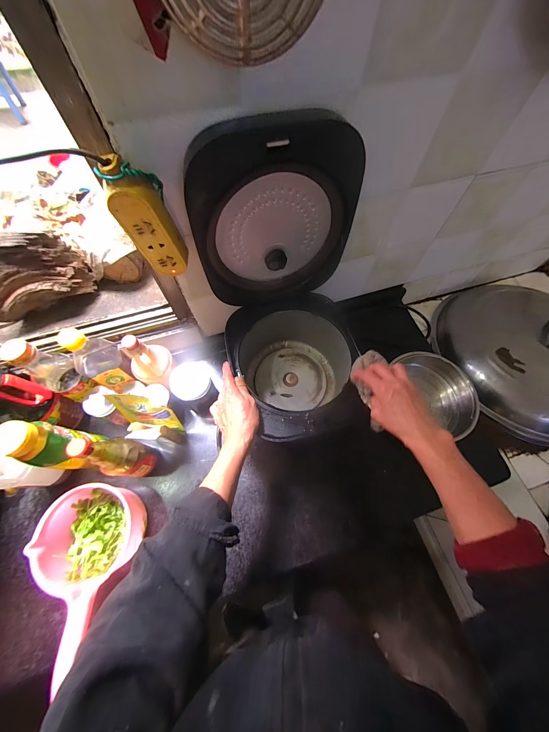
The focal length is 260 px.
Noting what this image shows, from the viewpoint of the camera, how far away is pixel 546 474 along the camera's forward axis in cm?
68.3

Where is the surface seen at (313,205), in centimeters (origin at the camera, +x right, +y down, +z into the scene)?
(6.0, -25.0, 41.0)

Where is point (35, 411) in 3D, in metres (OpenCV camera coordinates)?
(-0.462, 0.087, 0.509)

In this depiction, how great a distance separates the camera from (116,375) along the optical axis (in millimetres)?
554

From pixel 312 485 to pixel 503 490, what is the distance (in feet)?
1.741

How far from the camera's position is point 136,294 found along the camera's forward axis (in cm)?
67.1

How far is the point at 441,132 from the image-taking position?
0.405 metres

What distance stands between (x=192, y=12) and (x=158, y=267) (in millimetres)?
264

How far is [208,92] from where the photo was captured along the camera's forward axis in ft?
0.920

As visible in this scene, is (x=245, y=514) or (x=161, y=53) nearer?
(x=161, y=53)

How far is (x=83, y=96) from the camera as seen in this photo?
27.0 cm

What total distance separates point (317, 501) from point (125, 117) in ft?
2.230

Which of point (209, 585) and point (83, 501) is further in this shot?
point (83, 501)

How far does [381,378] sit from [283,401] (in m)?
0.252

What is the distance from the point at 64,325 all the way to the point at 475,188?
0.940 meters

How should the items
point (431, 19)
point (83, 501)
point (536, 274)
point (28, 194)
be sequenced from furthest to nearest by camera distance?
point (536, 274) → point (28, 194) → point (83, 501) → point (431, 19)

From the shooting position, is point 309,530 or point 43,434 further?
point 309,530

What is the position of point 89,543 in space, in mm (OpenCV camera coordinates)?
(-359, 344, 512)

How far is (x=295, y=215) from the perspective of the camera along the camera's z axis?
16.47 inches

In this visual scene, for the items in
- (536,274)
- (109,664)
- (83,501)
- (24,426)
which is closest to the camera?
(109,664)

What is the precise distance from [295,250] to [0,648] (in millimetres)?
889

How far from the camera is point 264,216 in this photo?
0.407 meters

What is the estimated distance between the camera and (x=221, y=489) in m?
0.362
